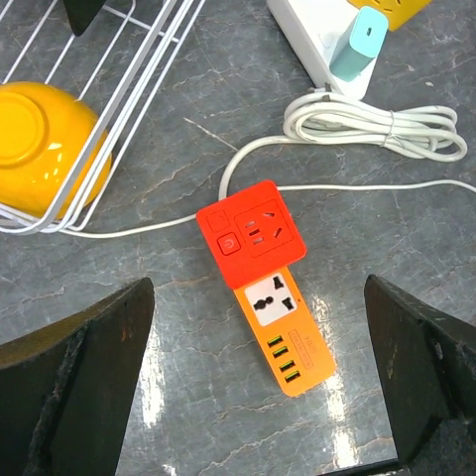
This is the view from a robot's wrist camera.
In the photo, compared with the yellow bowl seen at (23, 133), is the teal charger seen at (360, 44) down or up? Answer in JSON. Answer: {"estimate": "up"}
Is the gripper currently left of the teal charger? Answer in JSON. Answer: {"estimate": true}
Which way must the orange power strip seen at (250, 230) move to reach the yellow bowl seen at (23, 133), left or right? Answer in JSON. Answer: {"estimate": "left"}
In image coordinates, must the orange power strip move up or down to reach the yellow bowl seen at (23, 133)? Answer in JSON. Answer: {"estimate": "up"}
